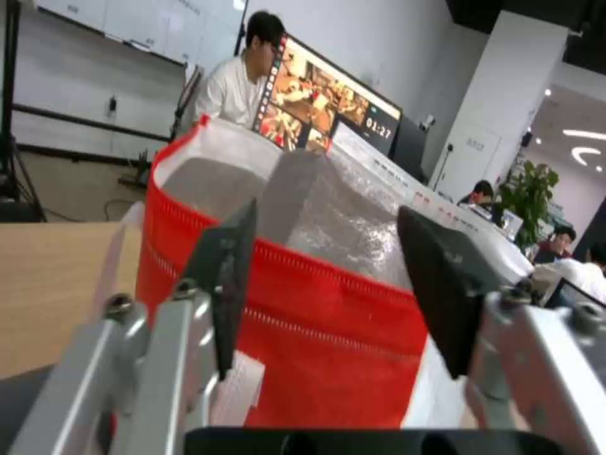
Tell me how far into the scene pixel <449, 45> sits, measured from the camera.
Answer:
5.47 m
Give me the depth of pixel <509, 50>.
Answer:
4.56 m
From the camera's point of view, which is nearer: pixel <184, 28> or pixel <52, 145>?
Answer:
pixel <52, 145>
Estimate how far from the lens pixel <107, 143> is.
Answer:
2.63 m
